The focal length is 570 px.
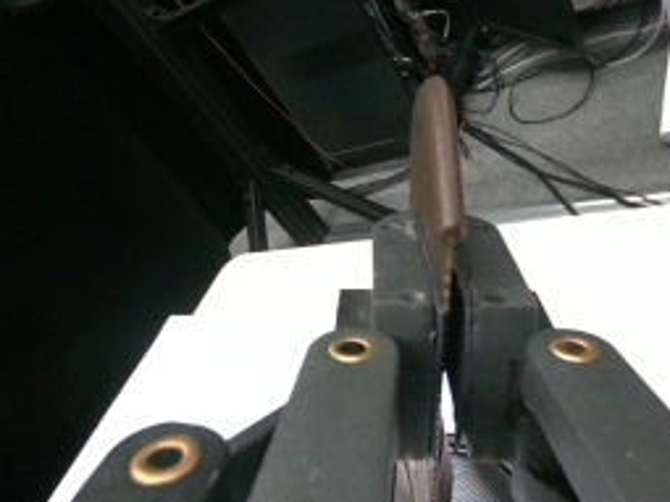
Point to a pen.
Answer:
(434, 169)

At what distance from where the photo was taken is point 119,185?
1403mm

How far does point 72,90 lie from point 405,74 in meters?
0.85

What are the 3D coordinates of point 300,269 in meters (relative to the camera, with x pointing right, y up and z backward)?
(-0.032, -0.017, -0.555)

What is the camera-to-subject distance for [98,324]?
1352 mm

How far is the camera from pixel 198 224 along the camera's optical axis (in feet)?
5.21

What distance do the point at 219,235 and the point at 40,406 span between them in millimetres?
613

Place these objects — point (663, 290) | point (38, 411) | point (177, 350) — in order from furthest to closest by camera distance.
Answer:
point (38, 411), point (177, 350), point (663, 290)

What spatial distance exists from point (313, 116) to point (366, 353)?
5.272 ft

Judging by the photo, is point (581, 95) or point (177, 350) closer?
point (177, 350)

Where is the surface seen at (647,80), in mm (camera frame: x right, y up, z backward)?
(826, 451, -1422)

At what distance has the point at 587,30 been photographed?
173.6 centimetres

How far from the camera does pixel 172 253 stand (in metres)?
1.52

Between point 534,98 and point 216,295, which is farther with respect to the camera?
point 534,98

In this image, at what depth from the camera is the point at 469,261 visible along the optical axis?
92mm

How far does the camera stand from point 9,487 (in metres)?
1.19

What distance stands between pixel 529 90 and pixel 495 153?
27.8 cm

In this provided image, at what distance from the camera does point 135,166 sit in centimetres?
143.8
